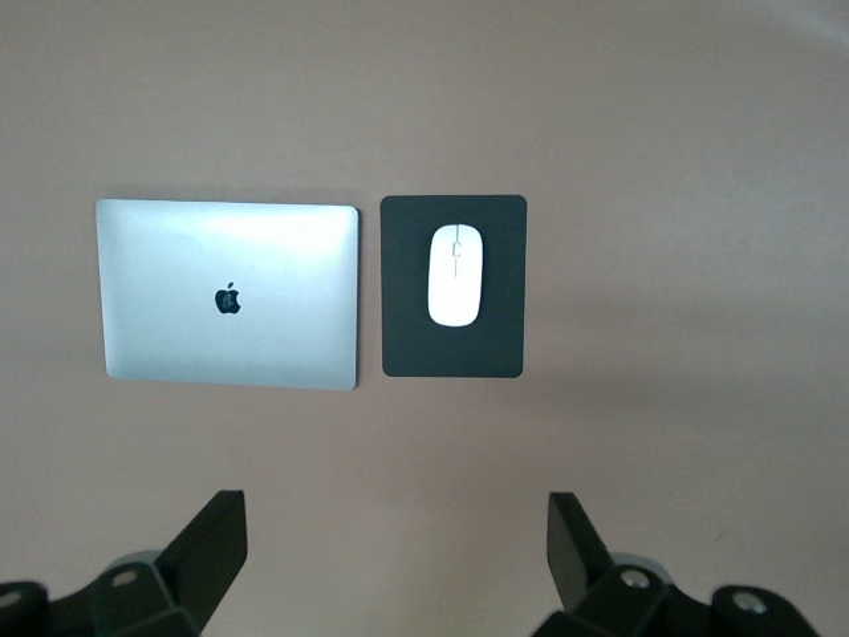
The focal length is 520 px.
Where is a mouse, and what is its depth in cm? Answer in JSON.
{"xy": [455, 272], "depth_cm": 56.7}
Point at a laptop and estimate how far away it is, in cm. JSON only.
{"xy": [222, 292], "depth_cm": 59.3}
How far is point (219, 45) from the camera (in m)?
0.561
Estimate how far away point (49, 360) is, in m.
0.622
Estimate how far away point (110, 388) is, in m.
0.624
